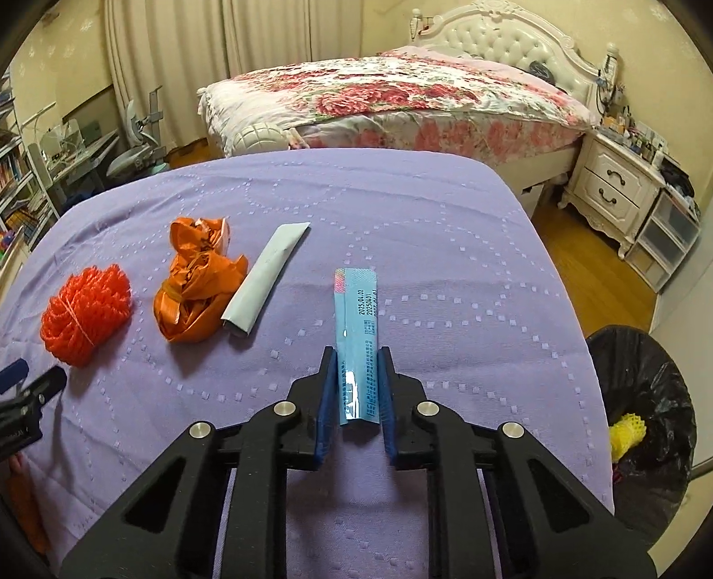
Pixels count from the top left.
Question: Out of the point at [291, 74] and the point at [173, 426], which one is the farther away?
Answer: The point at [291, 74].

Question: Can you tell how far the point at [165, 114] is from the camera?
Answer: Approx. 169.3 centimetres.

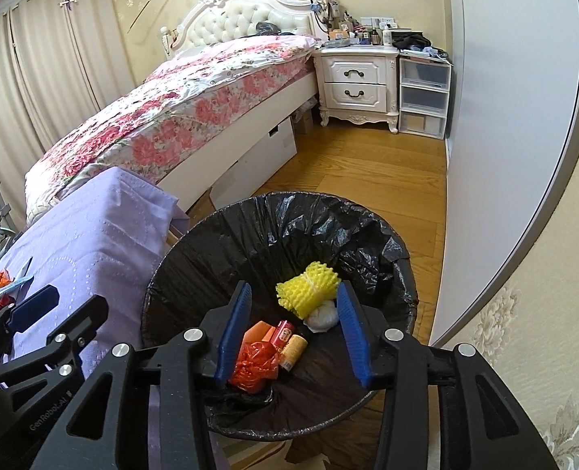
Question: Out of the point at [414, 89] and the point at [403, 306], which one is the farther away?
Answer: The point at [414, 89].

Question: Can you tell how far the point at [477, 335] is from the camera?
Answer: Approx. 28.7 centimetres.

